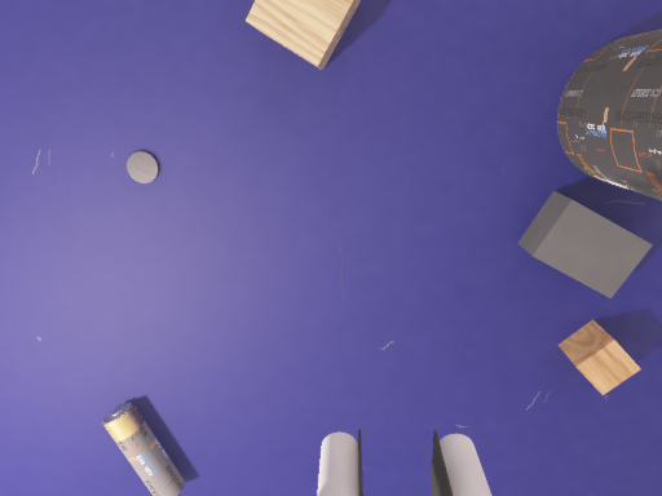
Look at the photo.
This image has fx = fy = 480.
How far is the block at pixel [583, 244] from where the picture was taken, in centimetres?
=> The camera is 25.5 cm from the block at pixel [583, 244].
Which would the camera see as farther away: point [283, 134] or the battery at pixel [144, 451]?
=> My answer is the battery at pixel [144, 451].
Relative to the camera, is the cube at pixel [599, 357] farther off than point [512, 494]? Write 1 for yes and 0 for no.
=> 0
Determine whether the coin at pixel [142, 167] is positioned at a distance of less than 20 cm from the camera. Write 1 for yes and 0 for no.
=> 0
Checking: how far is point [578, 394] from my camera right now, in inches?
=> 12.2 in from the camera.
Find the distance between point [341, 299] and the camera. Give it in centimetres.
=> It's about 29.6 cm away.
